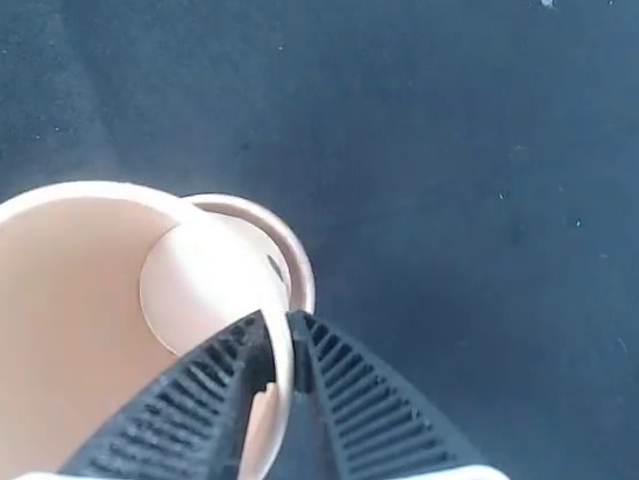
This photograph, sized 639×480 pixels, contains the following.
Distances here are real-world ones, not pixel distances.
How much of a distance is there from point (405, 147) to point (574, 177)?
0.317 feet

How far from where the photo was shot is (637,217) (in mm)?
300

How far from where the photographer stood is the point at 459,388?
0.29 meters

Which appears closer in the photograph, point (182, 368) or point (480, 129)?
point (182, 368)

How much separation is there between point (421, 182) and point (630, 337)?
0.477ft

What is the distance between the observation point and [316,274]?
288 millimetres

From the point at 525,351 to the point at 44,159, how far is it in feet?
0.92

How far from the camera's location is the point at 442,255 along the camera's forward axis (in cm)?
29.3

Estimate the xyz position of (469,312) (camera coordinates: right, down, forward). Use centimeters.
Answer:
(8.3, 4.0, 29.2)

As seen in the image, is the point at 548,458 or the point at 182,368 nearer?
the point at 182,368

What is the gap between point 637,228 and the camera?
29.9cm

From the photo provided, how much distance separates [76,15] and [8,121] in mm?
67

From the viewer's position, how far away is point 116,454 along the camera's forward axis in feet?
0.28

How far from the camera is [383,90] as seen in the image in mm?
294

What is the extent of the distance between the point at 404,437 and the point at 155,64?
0.837ft

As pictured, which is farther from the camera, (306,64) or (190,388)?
(306,64)

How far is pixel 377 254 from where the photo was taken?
290mm

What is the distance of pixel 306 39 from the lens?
292mm

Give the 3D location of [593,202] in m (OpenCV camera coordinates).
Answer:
(0.153, -0.021, 0.299)

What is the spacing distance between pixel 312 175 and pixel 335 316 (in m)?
0.08

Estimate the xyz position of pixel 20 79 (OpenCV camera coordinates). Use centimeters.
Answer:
(-15.8, -8.5, 28.2)
